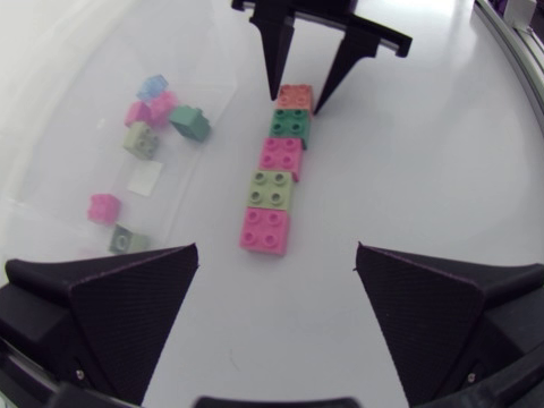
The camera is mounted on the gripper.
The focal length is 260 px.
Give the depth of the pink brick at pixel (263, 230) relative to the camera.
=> Depth: 0.19 m.
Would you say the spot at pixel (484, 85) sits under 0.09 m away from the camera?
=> nope
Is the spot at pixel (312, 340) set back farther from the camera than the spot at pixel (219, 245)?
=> nope
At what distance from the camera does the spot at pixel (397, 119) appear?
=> It's 0.21 m away.
